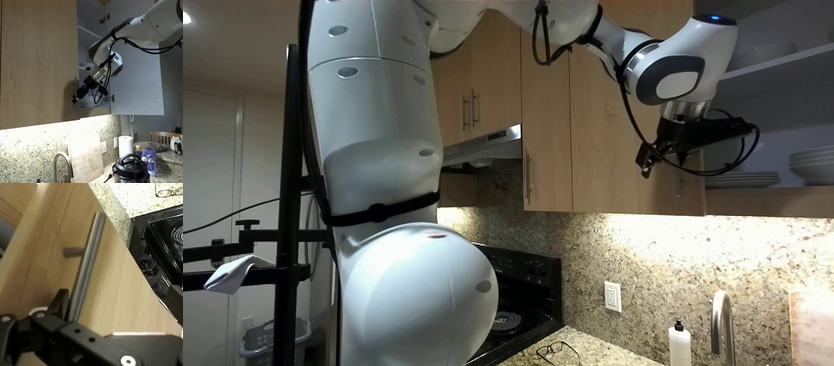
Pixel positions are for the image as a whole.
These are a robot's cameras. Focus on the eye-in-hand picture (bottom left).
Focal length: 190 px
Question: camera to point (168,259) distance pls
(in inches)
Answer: 47.7 in.

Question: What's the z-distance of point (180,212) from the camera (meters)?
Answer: 0.902 m.

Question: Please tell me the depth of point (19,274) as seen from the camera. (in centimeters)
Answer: 12.8 cm.

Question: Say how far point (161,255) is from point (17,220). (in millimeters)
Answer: 1048 mm.

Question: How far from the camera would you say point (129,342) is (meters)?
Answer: 0.093 m.

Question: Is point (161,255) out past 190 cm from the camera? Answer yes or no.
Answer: No.

